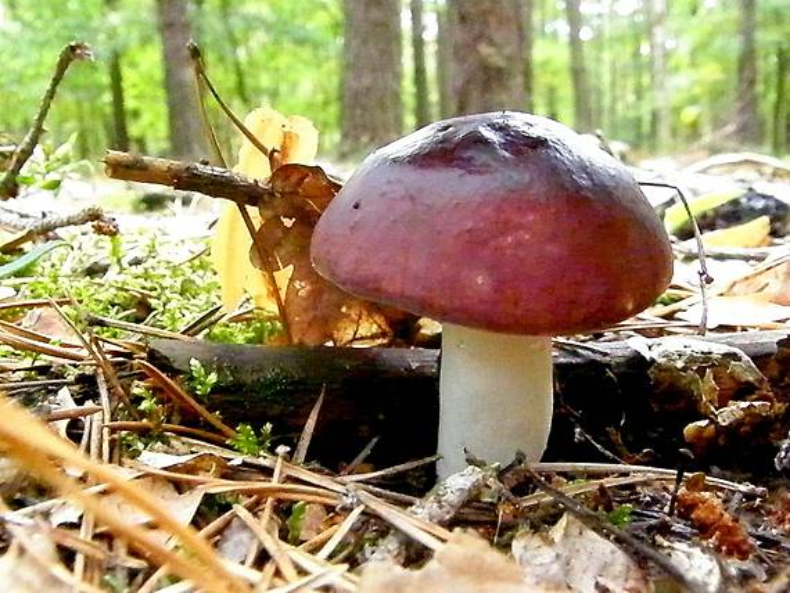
Which of these is closer to the viewer: the mushroom or the yellow leaf at (x=230, y=218)? Answer: The mushroom.
How far away does the thin stick at (x=638, y=471) sit from the point where this was shot? No need to be exact. Say it as you would aloud. Answer: Twenty-eight centimetres.
width of the white mushroom stem? No need to be exact. Say it as you would aloud. Answer: Two centimetres.
Can you tell whether the mushroom is broader than 4 centimetres? Yes or no? Answer: Yes.
